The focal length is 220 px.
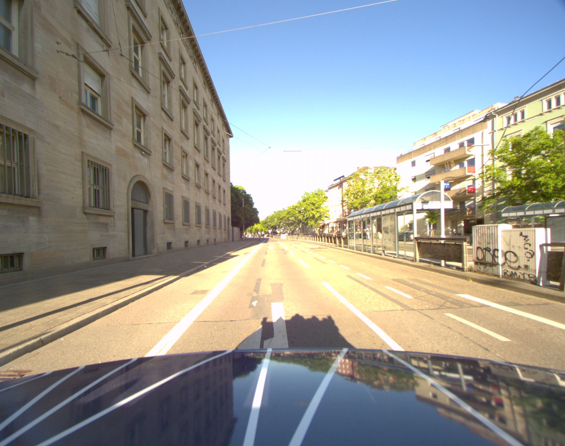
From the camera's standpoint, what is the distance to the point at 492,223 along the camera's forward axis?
30064 millimetres

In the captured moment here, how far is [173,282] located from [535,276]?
10.0m

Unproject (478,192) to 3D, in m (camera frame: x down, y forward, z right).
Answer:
(-3.87, 31.74, 25.89)

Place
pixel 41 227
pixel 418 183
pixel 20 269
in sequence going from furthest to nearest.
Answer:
pixel 418 183 → pixel 41 227 → pixel 20 269

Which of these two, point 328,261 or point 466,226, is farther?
point 466,226

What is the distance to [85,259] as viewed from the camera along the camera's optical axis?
27.7 ft

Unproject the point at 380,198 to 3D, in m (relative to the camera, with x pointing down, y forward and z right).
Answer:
(-4.31, 42.56, 17.62)

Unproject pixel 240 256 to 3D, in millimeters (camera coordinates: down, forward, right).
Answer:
(2526, 16552, -3228)

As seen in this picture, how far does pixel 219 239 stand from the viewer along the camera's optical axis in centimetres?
3122

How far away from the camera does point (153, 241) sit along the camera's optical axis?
13.6 metres

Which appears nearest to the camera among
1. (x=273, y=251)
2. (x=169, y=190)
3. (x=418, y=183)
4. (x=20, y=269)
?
(x=20, y=269)

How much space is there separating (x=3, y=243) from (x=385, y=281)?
11211mm

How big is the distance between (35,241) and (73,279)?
1.61 metres

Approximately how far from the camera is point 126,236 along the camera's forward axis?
1102 cm

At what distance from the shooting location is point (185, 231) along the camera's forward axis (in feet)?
62.0

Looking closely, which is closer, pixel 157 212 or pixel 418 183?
pixel 157 212

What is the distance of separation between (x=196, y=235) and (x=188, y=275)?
13510mm

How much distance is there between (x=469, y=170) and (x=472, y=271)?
3195 centimetres

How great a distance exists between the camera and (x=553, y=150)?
2040 centimetres

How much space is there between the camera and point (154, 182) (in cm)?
1415

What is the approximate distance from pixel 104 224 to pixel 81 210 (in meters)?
1.33

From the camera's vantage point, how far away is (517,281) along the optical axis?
590 cm

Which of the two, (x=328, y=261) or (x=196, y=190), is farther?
(x=196, y=190)
